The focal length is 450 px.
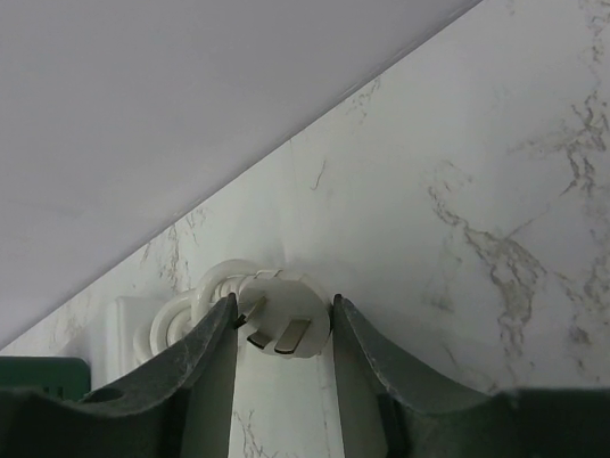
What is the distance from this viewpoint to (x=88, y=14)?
12.9 cm

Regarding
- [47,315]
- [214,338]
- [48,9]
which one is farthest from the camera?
[47,315]

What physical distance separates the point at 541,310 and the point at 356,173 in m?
0.078

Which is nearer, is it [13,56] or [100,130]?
[13,56]

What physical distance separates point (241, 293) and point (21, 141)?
114 mm

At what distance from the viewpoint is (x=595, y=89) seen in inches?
4.45

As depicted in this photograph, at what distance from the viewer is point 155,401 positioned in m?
0.066

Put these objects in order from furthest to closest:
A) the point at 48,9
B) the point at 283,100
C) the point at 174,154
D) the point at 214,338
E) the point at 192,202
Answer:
the point at 192,202
the point at 174,154
the point at 283,100
the point at 48,9
the point at 214,338

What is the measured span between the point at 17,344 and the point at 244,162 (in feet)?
1.340

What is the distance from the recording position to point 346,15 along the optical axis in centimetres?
14.4

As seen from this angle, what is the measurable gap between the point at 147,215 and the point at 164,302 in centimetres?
5.2

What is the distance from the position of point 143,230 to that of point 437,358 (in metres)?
0.200

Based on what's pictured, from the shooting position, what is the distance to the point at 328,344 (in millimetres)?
156

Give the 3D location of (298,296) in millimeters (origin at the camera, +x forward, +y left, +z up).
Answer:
(144, 2, -22)

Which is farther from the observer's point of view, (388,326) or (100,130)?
(100,130)

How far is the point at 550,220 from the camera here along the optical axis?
4.47 inches

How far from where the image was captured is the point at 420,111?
15.0cm

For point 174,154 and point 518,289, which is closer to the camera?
point 518,289

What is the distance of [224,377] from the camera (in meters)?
0.111

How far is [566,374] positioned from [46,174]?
0.212m

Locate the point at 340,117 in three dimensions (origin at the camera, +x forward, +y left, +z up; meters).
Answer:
(0.176, -0.014, 0.043)

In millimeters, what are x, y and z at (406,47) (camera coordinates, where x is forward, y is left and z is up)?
(159, -36, 63)

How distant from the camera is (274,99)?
176 millimetres
